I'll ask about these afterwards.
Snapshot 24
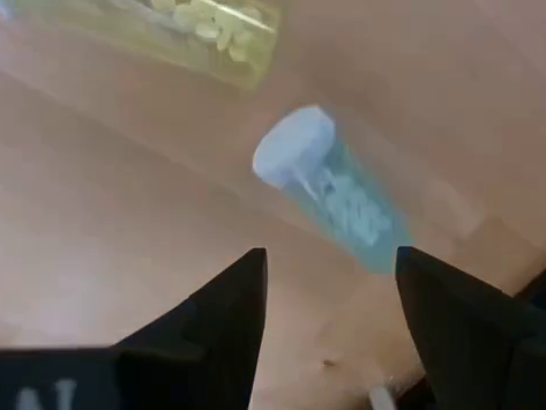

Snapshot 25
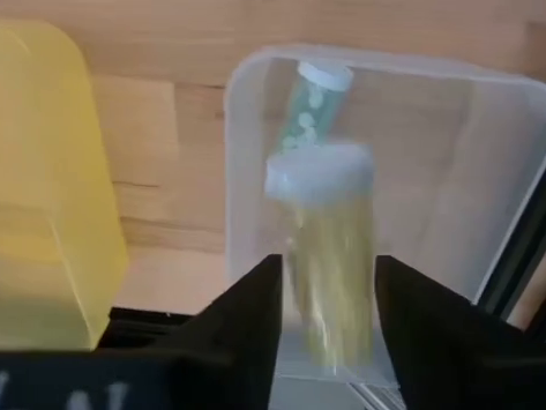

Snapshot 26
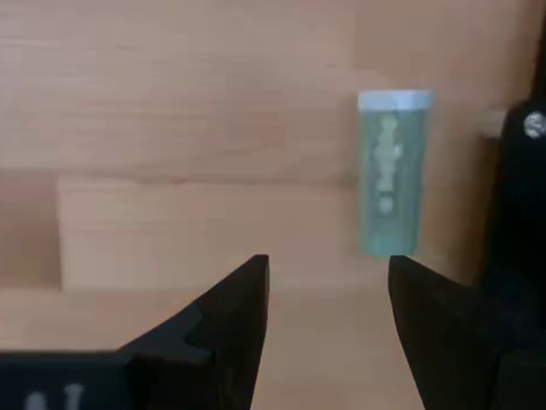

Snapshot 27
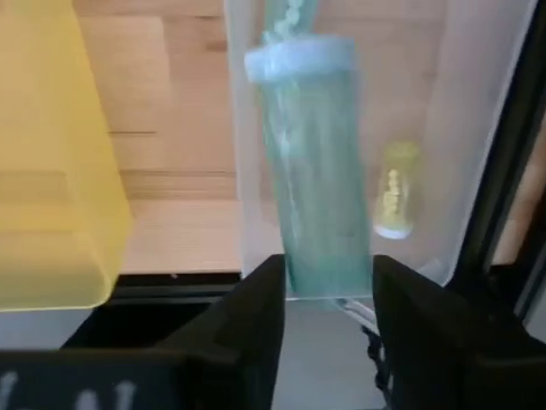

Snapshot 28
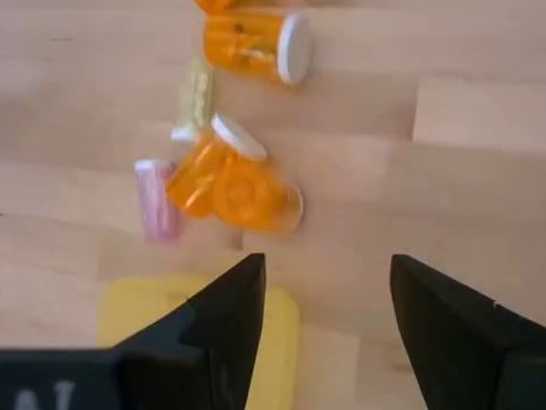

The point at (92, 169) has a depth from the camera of 337 millimetres.
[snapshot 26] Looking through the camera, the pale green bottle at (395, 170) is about 142 millimetres away.
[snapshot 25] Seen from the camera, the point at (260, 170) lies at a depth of 230 millimetres.
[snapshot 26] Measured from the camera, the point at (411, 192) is 145 millimetres away.
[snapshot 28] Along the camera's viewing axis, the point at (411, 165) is 255 millimetres out.
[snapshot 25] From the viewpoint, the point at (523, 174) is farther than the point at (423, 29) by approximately 32 millimetres.
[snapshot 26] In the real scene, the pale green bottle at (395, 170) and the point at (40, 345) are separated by 161 millimetres, point to point.
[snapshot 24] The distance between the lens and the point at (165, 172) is 115 millimetres.
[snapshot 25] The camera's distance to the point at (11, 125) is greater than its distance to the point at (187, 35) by 36 millimetres.
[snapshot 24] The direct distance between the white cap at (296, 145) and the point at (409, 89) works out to 38 millimetres.
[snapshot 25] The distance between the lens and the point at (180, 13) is 188 millimetres.
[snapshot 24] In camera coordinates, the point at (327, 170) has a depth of 114 millimetres.
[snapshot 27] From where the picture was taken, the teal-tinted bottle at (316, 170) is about 86 millimetres away.
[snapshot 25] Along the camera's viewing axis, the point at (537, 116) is 192 millimetres out.
